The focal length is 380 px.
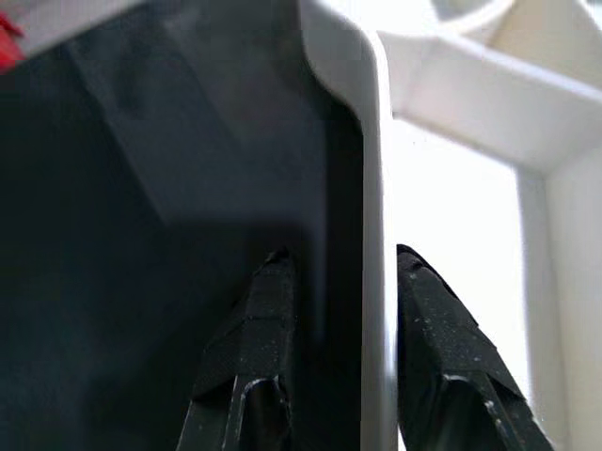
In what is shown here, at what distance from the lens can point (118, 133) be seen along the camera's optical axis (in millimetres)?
126

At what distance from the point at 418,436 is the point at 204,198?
8.7 centimetres

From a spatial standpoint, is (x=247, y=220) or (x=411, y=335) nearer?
(x=411, y=335)

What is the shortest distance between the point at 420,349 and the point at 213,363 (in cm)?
3.6

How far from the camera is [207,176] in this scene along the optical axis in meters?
0.123

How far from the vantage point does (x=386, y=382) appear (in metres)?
0.072

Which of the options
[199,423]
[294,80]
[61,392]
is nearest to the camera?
[199,423]

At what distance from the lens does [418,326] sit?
69 mm

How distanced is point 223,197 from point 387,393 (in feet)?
0.244

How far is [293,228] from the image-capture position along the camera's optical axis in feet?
0.374

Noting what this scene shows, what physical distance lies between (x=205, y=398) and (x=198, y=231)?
0.064 m

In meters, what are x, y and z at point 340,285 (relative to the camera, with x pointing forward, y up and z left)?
(0.107, -0.017, -0.011)

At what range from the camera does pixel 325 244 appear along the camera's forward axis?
0.112 meters

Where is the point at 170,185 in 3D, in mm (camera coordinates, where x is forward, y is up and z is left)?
(122, 12, 42)

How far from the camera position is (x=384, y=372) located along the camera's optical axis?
0.072 metres

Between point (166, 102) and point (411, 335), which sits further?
point (166, 102)

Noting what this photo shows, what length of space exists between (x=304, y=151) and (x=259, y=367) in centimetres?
7.9

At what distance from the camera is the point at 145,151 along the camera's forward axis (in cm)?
12.5

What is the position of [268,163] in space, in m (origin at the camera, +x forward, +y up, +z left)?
(0.124, 0.020, 0.011)

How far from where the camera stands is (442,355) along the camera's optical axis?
0.062 meters

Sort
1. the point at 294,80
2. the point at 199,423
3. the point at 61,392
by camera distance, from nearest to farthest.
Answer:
the point at 199,423, the point at 61,392, the point at 294,80

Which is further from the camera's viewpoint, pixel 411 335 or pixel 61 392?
pixel 61 392
